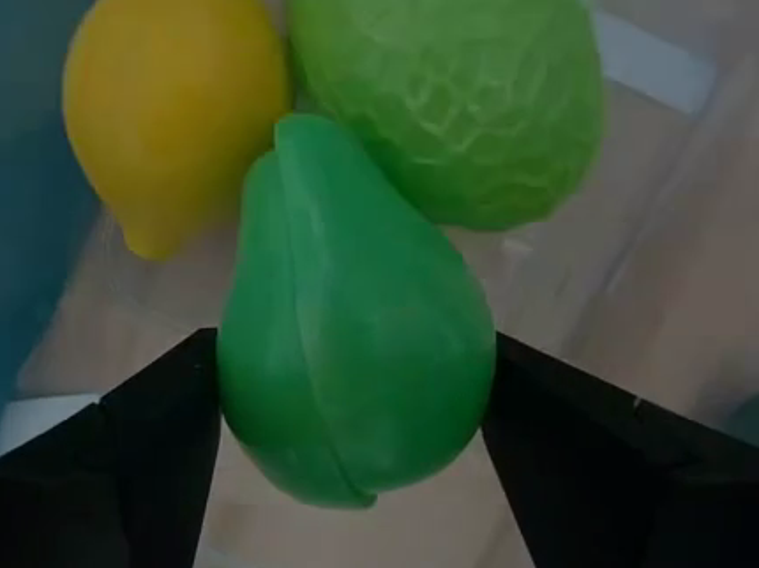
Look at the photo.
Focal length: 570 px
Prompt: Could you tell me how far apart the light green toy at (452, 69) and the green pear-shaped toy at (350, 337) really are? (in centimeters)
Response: 4 cm

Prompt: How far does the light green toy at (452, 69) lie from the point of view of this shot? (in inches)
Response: 3 in

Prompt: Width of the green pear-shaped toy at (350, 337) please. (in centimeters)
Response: 4 cm

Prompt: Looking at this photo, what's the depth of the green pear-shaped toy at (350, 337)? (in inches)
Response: 3 in

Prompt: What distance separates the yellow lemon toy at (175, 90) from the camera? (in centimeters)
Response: 9 cm

